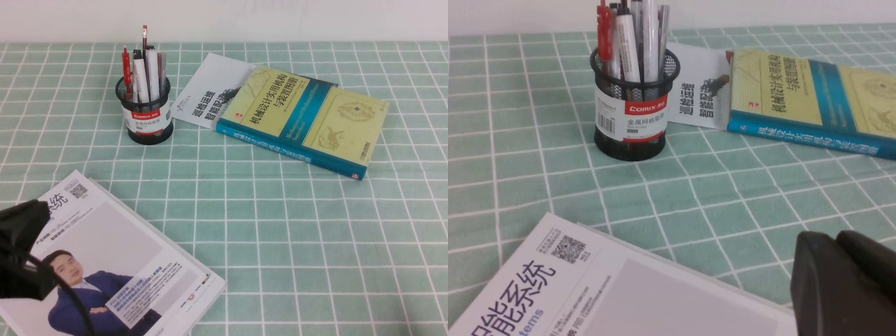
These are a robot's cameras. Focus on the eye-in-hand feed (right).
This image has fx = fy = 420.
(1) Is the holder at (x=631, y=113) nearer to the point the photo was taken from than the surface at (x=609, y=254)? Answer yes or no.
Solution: No.
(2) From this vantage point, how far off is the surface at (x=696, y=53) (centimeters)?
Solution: About 68.2 cm.
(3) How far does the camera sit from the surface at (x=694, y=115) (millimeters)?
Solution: About 552 mm.
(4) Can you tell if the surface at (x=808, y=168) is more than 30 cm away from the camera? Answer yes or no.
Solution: Yes.
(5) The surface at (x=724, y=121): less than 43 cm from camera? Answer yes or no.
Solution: No.
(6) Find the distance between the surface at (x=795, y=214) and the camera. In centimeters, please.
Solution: About 44.2 cm.
